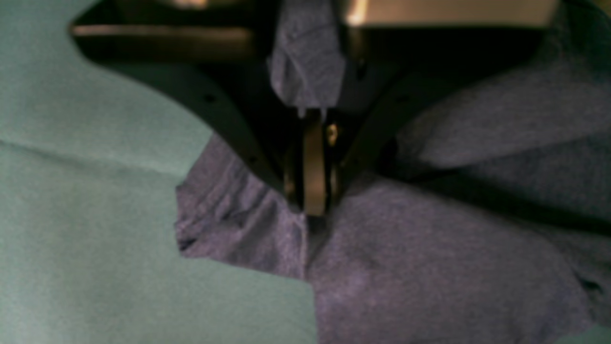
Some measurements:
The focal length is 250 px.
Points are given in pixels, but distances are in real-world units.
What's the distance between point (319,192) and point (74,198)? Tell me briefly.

~169 mm

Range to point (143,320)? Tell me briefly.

Estimated at 174 mm.

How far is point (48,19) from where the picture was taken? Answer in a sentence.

That's 157 mm.

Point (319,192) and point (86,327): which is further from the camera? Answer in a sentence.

Point (86,327) lies farther out.

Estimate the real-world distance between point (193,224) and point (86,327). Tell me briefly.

Roughly 105 mm in a straight line.

